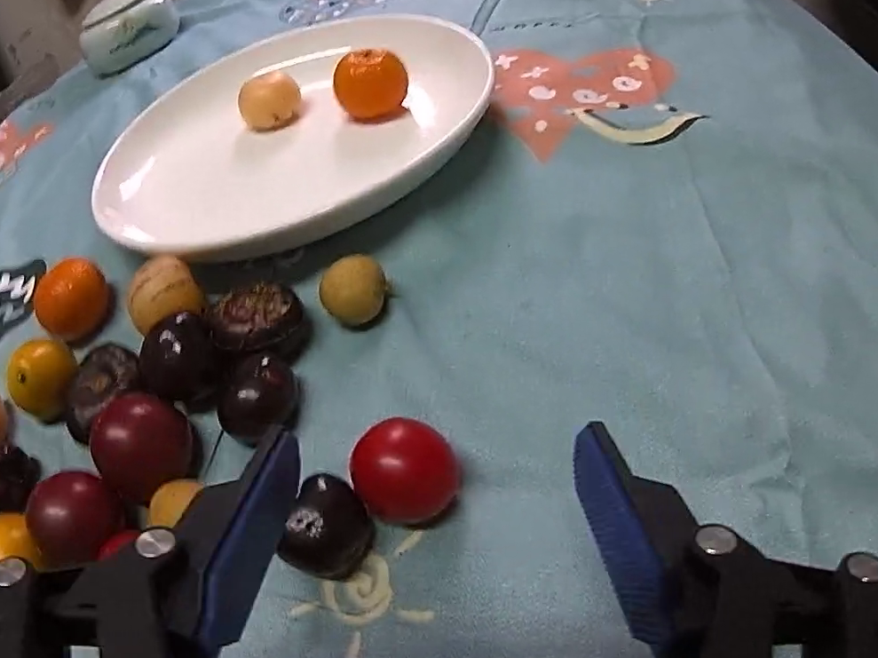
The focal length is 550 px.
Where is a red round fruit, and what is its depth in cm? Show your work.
Position in the image: (402, 462)
Edge pixels: (370, 428), (438, 514)
Size in the image = sqrt((438 - 370)**2 + (514 - 428)**2) = 110 px
True size ~ 3.3 cm
Depth = focal length * true size / size in the image = 550 * 3.3 / 110 = 16.5 cm
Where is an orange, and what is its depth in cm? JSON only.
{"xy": [367, 82], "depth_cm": 29.8}
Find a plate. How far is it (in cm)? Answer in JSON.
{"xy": [195, 186], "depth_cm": 31.1}
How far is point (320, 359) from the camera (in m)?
0.213
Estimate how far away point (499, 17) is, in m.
0.422
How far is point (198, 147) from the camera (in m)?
0.345
